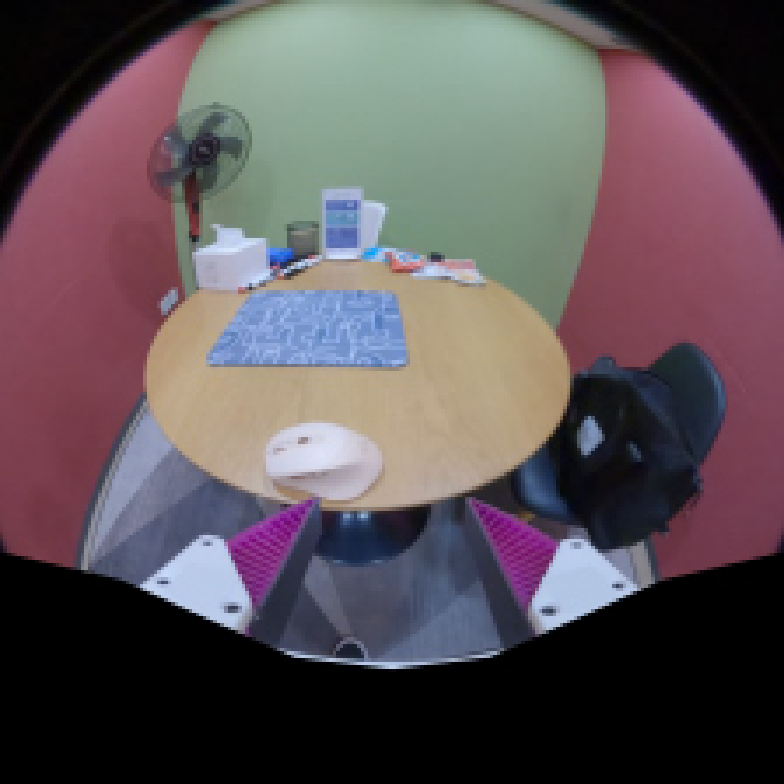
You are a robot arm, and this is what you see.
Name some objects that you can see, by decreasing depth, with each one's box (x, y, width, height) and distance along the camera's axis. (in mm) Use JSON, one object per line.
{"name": "black chair", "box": [315, 508, 115, 59], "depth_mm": 917}
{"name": "snack packet", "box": [360, 245, 32, 17], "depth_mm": 805}
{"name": "snack packet", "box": [413, 259, 73, 25], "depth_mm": 750}
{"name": "snack packet", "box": [385, 248, 42, 25], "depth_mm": 712}
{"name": "dark cup", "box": [287, 220, 31, 39], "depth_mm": 709}
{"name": "white tissue box", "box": [192, 238, 78, 52], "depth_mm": 553}
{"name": "blue patterned mouse pad", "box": [206, 290, 200, 78], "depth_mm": 474}
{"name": "black backpack", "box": [550, 357, 154, 193], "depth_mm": 424}
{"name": "white computer mouse", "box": [266, 424, 116, 76], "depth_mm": 251}

